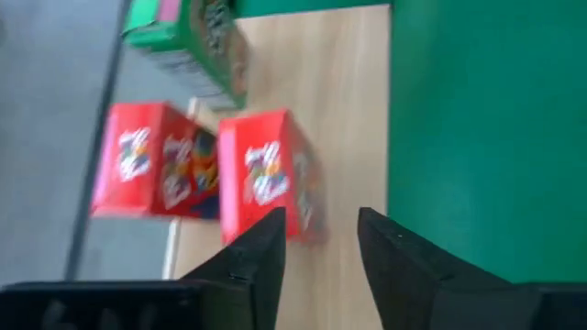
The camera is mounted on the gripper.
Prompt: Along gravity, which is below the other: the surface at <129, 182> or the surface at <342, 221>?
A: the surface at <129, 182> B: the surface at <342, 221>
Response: B

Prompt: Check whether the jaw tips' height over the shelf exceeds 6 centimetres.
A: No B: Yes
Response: B

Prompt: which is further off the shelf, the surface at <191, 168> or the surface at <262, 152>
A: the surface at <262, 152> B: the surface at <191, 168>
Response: A

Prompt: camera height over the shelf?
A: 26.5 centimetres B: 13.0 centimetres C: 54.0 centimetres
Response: A

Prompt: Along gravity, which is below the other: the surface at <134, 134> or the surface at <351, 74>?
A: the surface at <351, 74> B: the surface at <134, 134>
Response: A

